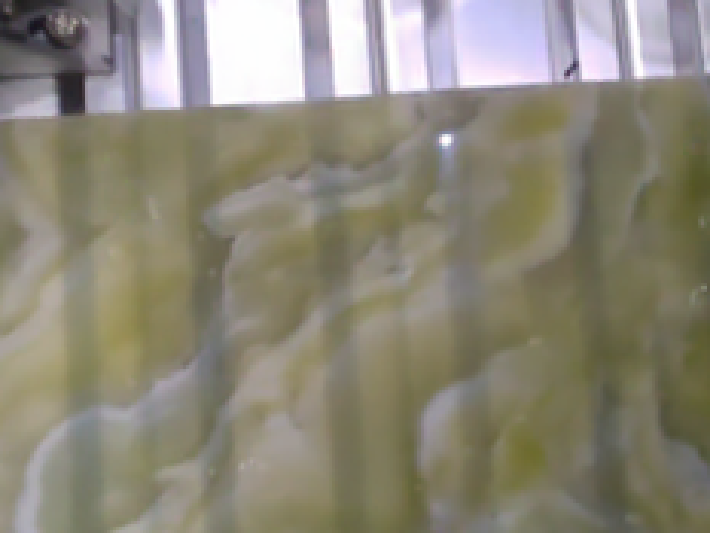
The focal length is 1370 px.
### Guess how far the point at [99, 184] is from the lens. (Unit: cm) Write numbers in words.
forty-four centimetres

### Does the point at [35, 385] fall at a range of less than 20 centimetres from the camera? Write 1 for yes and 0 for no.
0

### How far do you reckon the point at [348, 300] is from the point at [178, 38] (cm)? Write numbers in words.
ten centimetres

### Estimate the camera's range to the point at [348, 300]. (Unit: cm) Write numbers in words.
forty-three centimetres

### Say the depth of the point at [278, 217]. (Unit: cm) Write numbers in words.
forty-four centimetres

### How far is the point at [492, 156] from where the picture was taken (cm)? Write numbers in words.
forty-four centimetres

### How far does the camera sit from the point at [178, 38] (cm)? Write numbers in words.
forty-five centimetres

